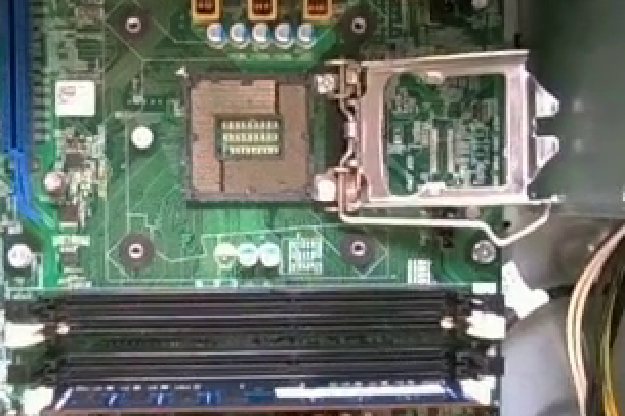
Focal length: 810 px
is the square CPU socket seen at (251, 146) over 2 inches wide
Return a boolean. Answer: false
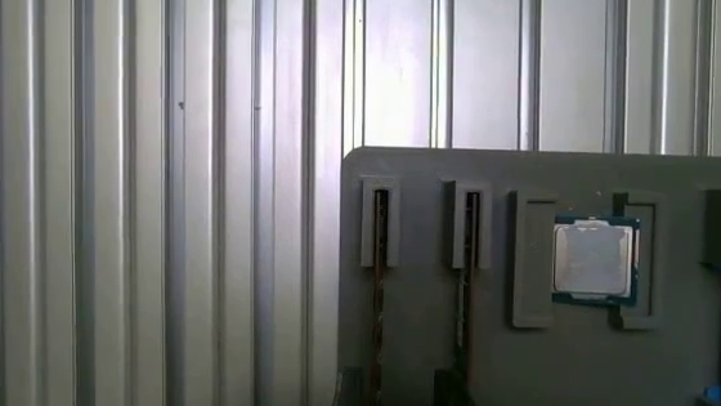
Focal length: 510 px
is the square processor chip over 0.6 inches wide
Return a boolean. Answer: true
